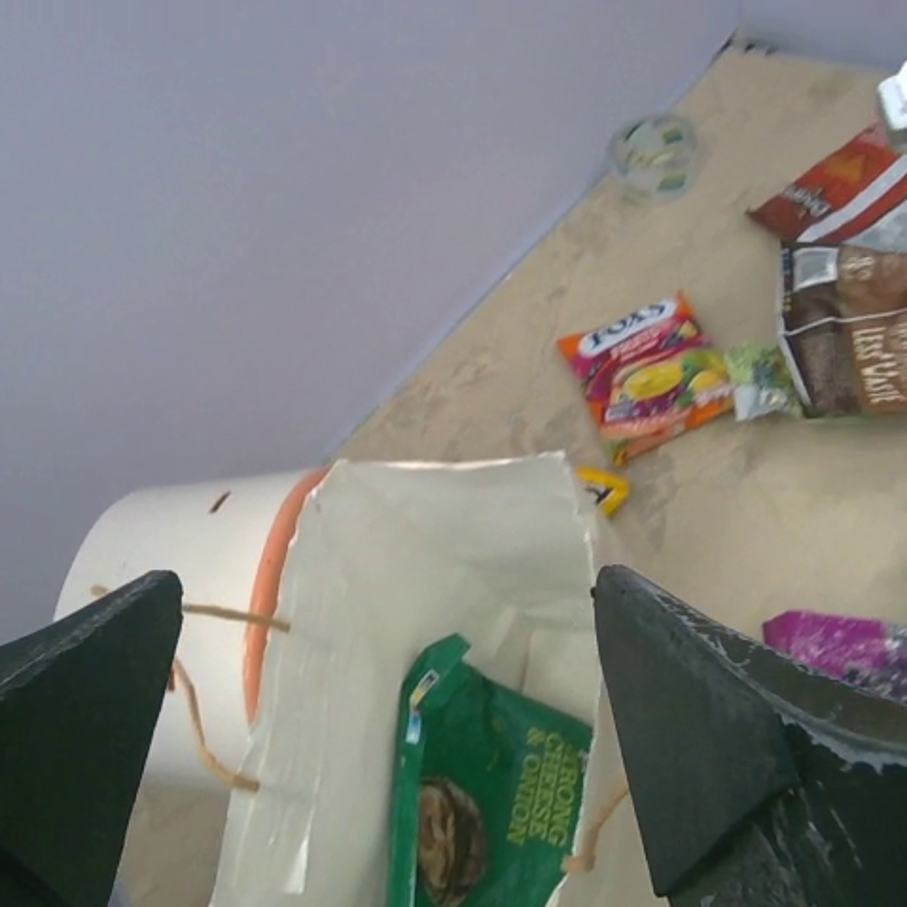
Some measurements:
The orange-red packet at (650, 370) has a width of 11.8 cm.
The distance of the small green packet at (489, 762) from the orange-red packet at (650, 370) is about 37.0 cm.
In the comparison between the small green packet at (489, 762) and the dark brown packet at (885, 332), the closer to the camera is the small green packet.
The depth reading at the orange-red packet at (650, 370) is 66.3 cm.
